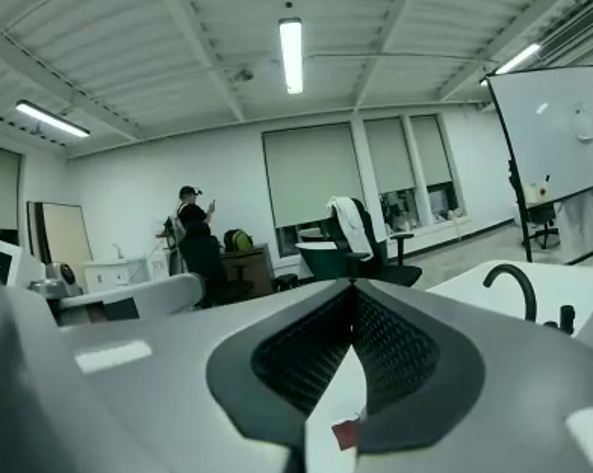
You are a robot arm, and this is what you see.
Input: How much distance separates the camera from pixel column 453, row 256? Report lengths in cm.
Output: About 294.4 cm.
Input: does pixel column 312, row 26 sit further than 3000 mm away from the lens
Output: No.
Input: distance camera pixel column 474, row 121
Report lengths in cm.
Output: The camera is 315.2 cm from pixel column 474, row 121.
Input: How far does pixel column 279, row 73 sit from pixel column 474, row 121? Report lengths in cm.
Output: Just about 381.6 cm.
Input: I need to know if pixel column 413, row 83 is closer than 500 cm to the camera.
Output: Yes.
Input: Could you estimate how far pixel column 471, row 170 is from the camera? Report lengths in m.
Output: It's 3.270 m away.
